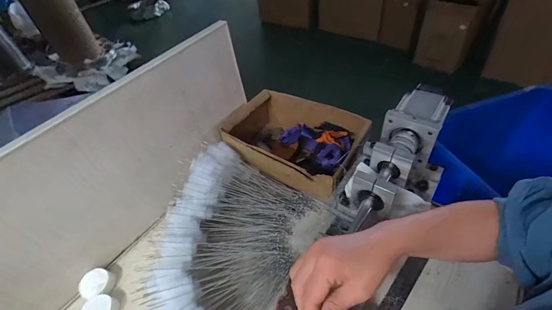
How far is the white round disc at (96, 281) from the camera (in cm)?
49.7
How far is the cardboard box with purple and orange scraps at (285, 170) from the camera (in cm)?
65.7
